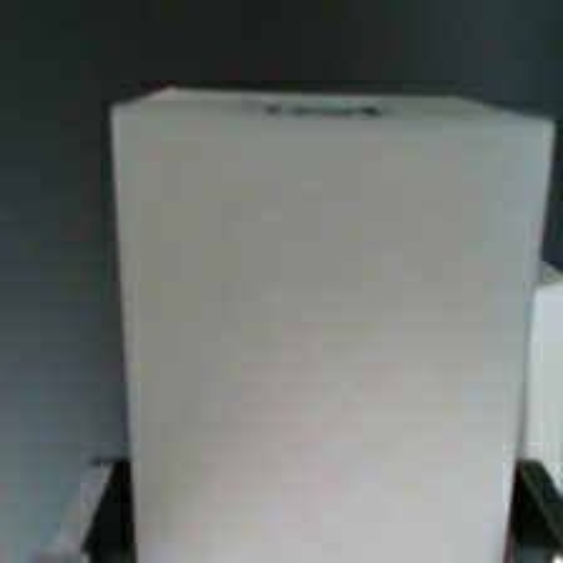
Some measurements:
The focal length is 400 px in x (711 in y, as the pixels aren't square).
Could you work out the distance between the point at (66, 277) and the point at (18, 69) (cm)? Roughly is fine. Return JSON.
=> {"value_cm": 6}
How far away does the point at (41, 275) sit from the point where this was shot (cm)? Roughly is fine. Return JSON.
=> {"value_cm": 22}
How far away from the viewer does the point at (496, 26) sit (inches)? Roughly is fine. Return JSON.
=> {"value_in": 8}
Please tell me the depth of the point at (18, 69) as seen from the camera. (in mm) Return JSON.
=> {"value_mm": 200}
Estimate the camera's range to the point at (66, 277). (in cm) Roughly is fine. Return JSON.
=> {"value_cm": 22}
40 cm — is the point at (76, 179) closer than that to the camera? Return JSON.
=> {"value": true}
